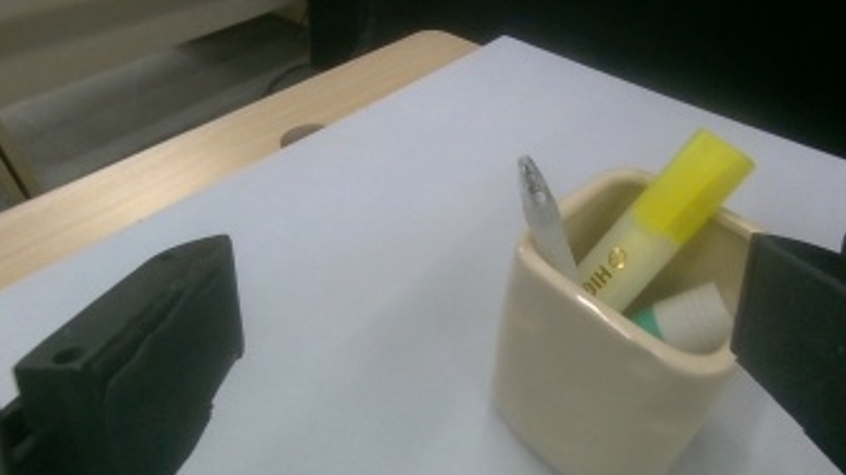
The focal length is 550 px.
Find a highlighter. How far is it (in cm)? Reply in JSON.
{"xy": [678, 203], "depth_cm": 20.0}
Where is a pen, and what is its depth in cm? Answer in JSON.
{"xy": [536, 200], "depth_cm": 17.9}
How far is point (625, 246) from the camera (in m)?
0.211
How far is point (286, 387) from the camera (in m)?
0.265
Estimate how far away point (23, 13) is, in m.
1.163
